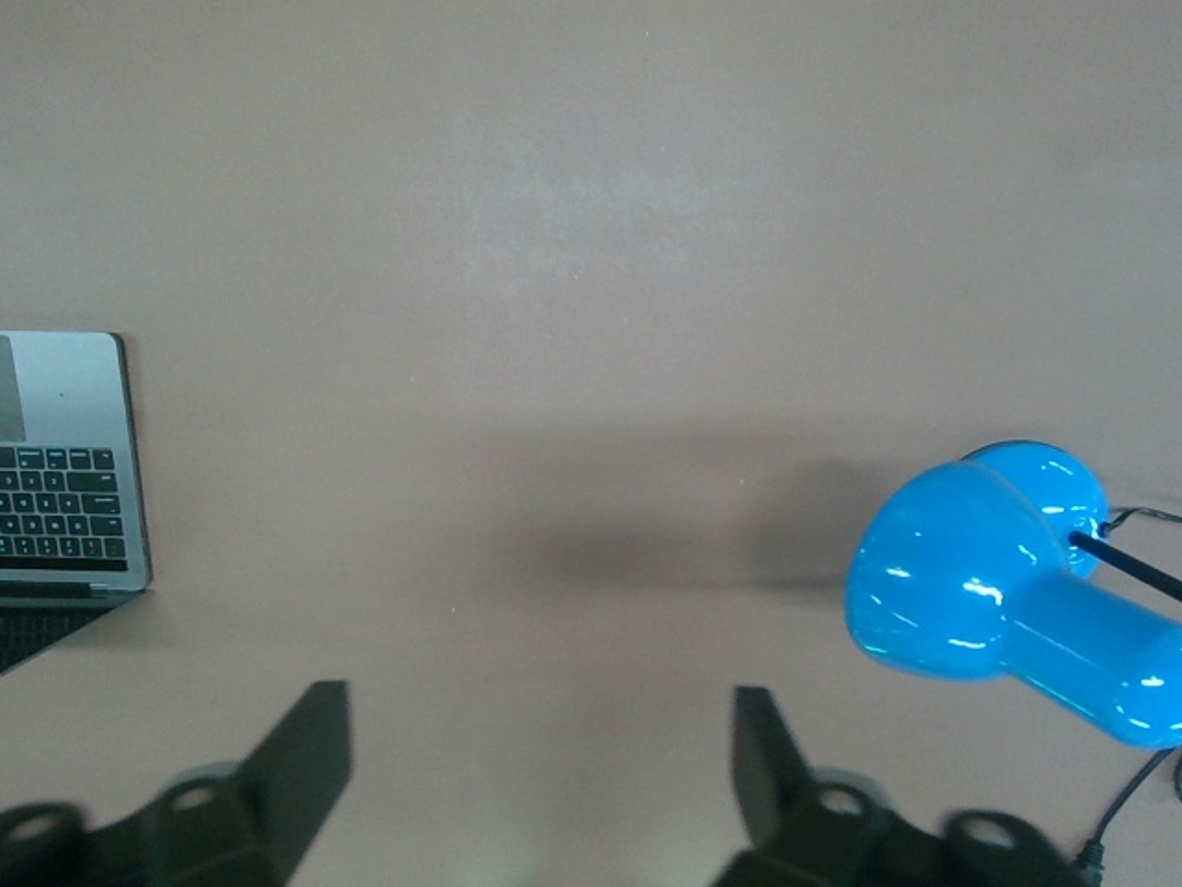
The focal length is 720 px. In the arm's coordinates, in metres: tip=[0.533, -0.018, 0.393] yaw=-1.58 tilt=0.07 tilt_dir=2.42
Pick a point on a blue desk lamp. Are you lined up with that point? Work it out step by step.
Blue desk lamp: at (966, 590)
Spot straight below the gripper: (601, 435)
Offset right in the image: about 0.168 m
Offset up in the image: about -0.032 m
Image right, in the arm's axes = (cos(yaw), sin(yaw)) = (cos(-1.58), sin(-1.58)) = (-0.009, -1.000)
Image up, in the arm's axes = (-sin(yaw), cos(yaw)) = (1.000, -0.009)
Move = offset right * image right + offset up * image up = 0.168 * (-0.009, -1.000) + (-0.032) * (1.000, -0.009) = (-0.034, -0.168) m
Target = tip + move = (0.533, -0.018) + (-0.034, -0.168) = (0.499, -0.186) m
Distance to move = sqrt((-0.034)^2 + (-0.168)^2) = 0.171 m
Lined up (within 0.02 m)? 0.171 >= 0.02, so no
